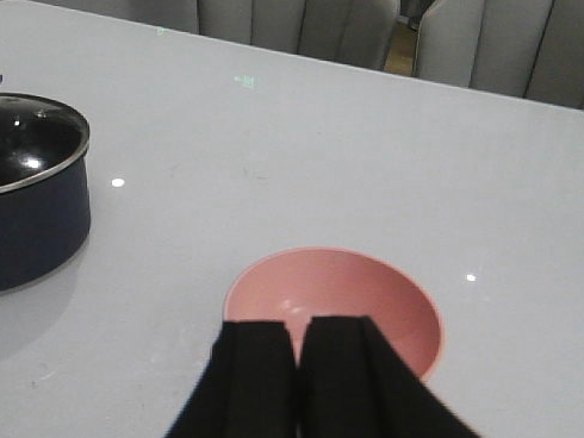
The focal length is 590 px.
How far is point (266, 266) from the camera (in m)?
0.394
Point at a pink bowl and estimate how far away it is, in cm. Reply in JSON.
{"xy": [383, 295], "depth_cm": 39.9}
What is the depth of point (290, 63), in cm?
90.3
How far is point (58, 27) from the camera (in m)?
0.964
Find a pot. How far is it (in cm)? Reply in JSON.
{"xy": [1, 236], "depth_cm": 40.2}
